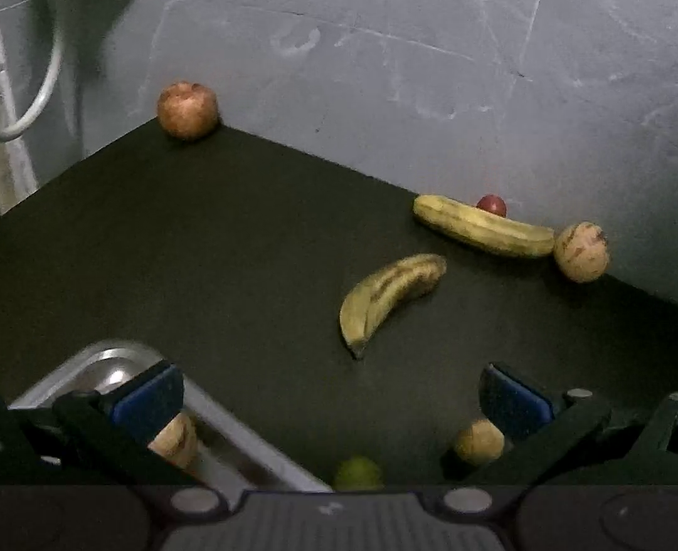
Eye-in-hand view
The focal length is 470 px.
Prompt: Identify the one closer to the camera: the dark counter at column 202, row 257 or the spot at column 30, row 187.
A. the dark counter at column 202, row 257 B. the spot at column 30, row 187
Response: A.

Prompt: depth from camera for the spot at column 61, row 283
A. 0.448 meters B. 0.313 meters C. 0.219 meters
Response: B.

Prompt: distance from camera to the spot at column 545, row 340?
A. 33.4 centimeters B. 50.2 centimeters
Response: A.

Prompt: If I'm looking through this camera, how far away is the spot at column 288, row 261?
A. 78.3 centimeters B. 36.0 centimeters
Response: B.

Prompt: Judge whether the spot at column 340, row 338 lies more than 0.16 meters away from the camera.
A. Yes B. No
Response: A.

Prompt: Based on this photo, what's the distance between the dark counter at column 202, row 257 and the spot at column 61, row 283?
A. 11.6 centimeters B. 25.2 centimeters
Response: A.

